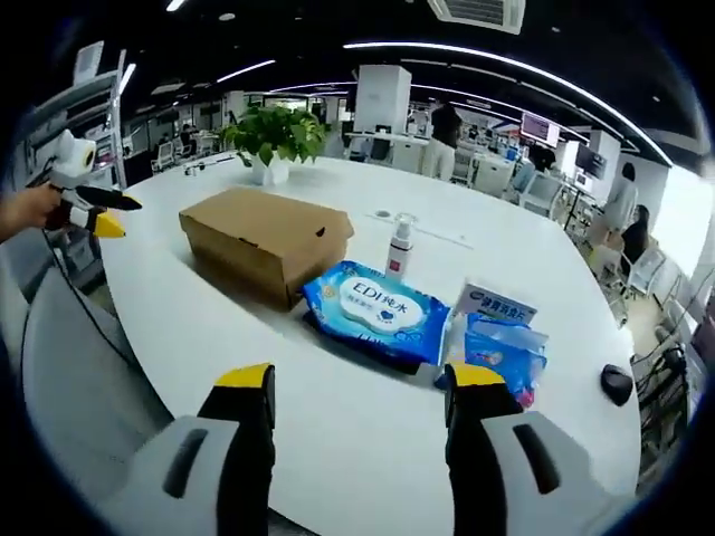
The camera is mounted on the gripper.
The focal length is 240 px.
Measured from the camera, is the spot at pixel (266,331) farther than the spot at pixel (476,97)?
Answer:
No
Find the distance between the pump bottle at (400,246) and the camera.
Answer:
Approx. 307 mm
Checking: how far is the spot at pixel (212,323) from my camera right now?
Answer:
Approx. 273 mm
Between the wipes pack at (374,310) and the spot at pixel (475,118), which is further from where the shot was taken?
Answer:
The spot at pixel (475,118)
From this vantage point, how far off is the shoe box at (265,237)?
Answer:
Approx. 288 mm
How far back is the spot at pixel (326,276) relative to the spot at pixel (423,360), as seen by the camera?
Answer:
Approx. 86 mm
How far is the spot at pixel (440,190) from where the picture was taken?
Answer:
Approx. 854 mm
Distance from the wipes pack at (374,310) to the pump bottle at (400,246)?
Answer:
Approx. 93 mm
